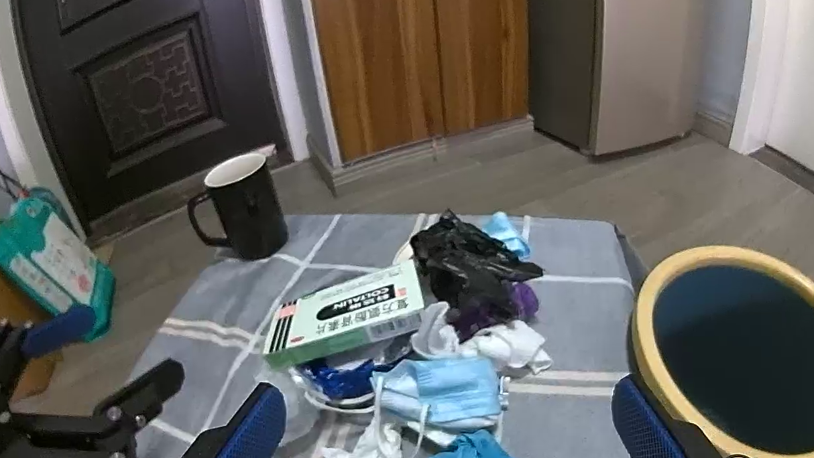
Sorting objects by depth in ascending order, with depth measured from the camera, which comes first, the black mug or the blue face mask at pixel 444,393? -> the blue face mask
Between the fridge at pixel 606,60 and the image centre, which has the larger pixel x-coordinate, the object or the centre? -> the object
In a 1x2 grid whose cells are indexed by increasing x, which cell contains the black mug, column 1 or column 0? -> column 0
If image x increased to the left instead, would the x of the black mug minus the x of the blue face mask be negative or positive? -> positive
